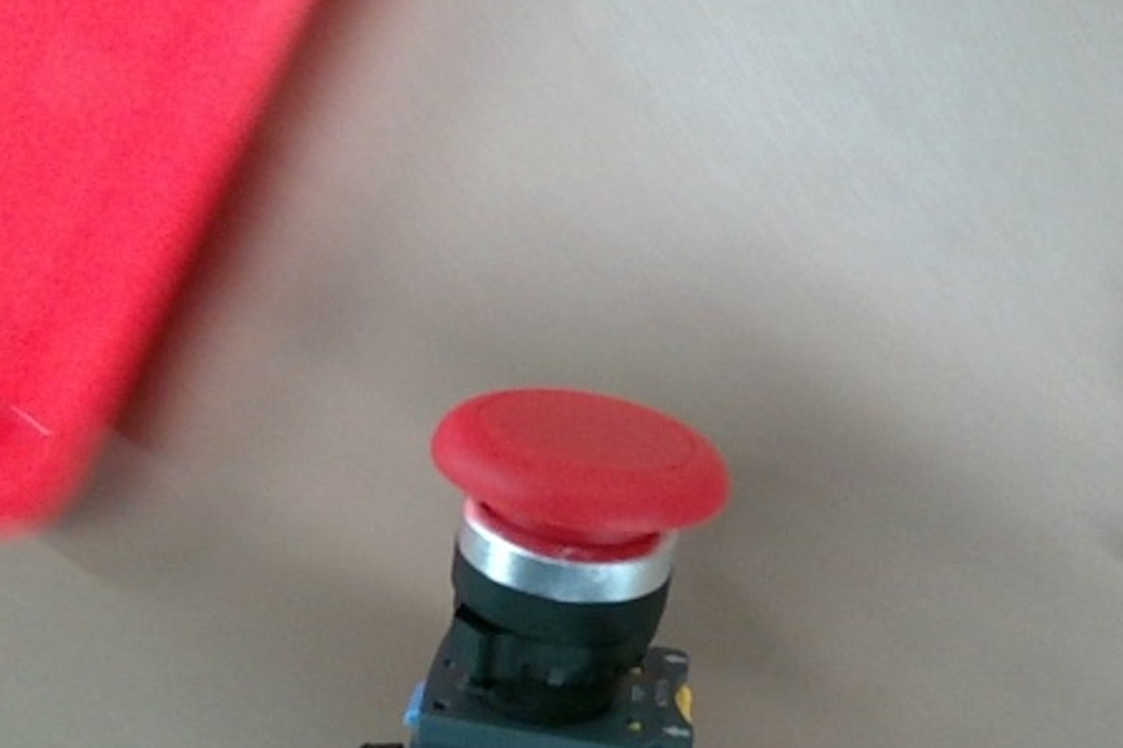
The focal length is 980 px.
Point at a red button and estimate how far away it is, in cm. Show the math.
Position in the image: (585, 469)
Endpoints: (435, 450), (727, 486)
Apparent span = √((727 − 435)² + (486 − 450)²) = 294 px
True span ≈ 4.2 cm
Depth = focal length × true span ÷ apparent span = 980 × 4.2 ÷ 294 = 14.0 cm
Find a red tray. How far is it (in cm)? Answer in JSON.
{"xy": [31, 16], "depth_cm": 24.4}
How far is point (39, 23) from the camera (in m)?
0.24
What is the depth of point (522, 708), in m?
0.13
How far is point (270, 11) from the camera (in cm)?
21.3
